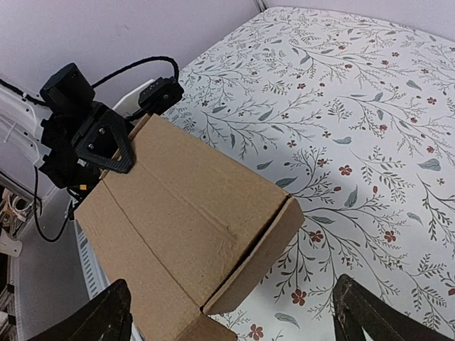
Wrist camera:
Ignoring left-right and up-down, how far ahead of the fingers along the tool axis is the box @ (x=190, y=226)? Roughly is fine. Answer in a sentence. To be level with the box, the gripper must still advance 0.07 metres.
